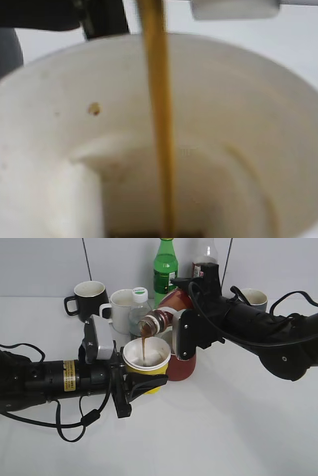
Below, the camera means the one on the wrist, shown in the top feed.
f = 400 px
Please tell me the depth of pixel [224, 33] as seen from the camera.
[A] 11.9 cm
[B] 5.7 cm
[C] 25.0 cm
[D] 52.4 cm
=> [D] 52.4 cm
Is pixel [47, 45] nearer than 20 cm to the camera or not?
[A] Yes
[B] No
=> [B] No
If you stretched a string from pixel [267, 31] straight to pixel [224, 33], how long would it be?
[A] 3.1 cm
[B] 1.0 cm
[C] 1.7 cm
[D] 5.5 cm
=> [D] 5.5 cm
Give me the depth of pixel [269, 49].
[A] 90.4 cm
[B] 48.0 cm
[C] 170.2 cm
=> [B] 48.0 cm
Checking: how far is pixel [267, 31] from my camera right now?
[A] 36.4 cm
[B] 74.7 cm
[C] 52.1 cm
[D] 25.4 cm
=> [C] 52.1 cm
Estimate the camera's range to pixel [22, 40].
[A] 51.0 cm
[B] 27.6 cm
[C] 94.4 cm
=> [A] 51.0 cm
Checking: how far is pixel [47, 45] from pixel [22, 40]?
[A] 17.4 cm
[B] 6.2 cm
[C] 10.4 cm
[D] 3.7 cm
=> [D] 3.7 cm
